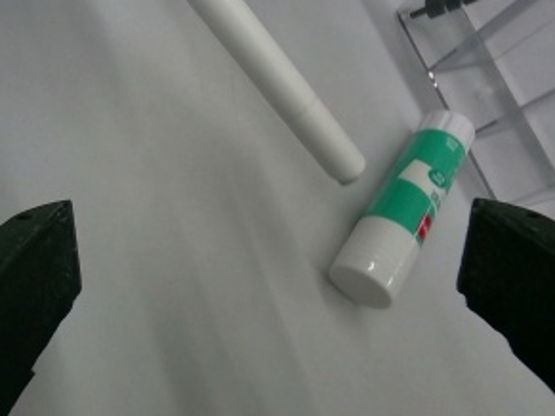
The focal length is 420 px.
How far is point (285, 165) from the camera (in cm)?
17.9
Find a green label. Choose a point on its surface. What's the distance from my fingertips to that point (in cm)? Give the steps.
Where the fingertips would meet: at (264, 210), depth: about 11.2 cm
Green label: at (412, 191), depth: about 16.5 cm
Ahead = object depth - fingertip depth = 16.5 - 11.2 = 5.3 cm
Right of the fingertips: about 6.3 cm
Down from the fingertips: about -0.4 cm
Distance = sqrt(ahead^2 + right^2 + down^2) = sqrt(5.3^2 + 6.3^2 + (-0.4)^2) = 8.2 cm
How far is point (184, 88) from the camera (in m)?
0.17
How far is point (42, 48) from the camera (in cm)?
16.1
